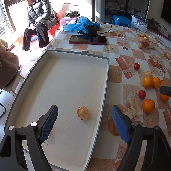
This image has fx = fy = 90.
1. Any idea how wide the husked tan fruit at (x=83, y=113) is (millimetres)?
To fit around the husked tan fruit at (x=83, y=113), the fingers should spread 23 millimetres.
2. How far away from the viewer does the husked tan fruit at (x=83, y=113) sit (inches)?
Along the camera's viewing axis, the husked tan fruit at (x=83, y=113) is 6.4 inches out.
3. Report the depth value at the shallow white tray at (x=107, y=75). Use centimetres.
Relative to the camera, the shallow white tray at (x=107, y=75) sits at a depth of 20.4 centimetres.
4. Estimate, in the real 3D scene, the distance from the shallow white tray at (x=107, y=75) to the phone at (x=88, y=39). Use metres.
distance from the shallow white tray at (x=107, y=75) to the phone at (x=88, y=39) is roughly 0.218 metres
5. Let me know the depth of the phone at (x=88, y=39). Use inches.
Along the camera's viewing axis, the phone at (x=88, y=39) is 13.3 inches out.
